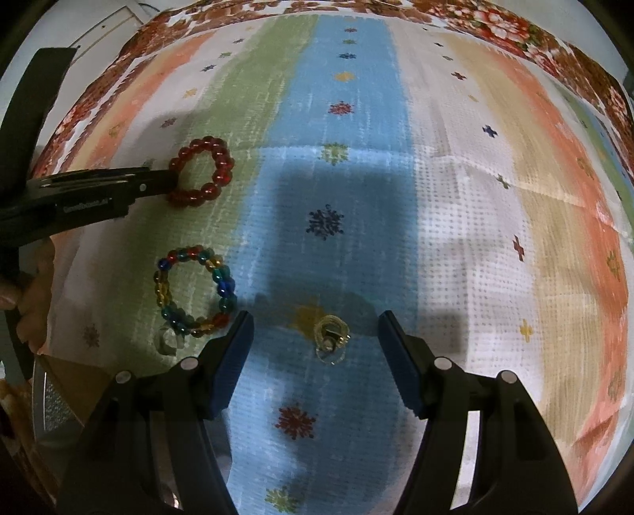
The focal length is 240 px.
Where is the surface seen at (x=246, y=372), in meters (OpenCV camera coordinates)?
(-0.040, 0.065, 0.122)

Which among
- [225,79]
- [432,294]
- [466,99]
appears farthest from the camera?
[225,79]

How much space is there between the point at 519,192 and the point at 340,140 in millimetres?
156

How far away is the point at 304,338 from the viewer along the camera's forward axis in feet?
0.414

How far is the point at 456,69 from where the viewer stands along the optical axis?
0.676 ft

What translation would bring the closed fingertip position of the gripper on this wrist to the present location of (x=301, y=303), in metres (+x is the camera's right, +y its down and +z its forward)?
(-0.010, -0.010, 0.004)

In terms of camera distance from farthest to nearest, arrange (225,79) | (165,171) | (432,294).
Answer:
(225,79), (165,171), (432,294)

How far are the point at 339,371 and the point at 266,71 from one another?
0.307 m

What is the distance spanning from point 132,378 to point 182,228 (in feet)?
0.402

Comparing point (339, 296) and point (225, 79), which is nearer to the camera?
point (339, 296)

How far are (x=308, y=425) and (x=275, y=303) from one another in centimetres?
7.2

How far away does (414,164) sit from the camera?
157 mm

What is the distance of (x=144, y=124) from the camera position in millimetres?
217

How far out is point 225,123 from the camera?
0.634ft

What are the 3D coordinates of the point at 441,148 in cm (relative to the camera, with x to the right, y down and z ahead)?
(9.8, -8.5, 16.0)

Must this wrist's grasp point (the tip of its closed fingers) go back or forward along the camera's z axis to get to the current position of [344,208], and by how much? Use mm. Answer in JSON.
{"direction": "forward", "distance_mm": 21}

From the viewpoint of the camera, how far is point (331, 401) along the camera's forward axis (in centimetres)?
11.2

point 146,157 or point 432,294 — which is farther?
point 146,157

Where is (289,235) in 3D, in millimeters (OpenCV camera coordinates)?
(-17, -13, 148)

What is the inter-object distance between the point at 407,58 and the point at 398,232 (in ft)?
0.831

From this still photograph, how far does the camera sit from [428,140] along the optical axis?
16.3 cm

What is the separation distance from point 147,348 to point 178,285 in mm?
53

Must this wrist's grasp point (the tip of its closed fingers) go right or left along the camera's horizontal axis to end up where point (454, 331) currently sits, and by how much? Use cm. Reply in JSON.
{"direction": "right", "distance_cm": 7.6}

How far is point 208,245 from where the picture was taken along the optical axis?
152mm

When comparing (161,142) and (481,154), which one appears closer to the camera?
(481,154)

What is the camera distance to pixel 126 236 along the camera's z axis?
16.1 cm

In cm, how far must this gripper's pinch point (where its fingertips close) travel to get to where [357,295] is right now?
2.6
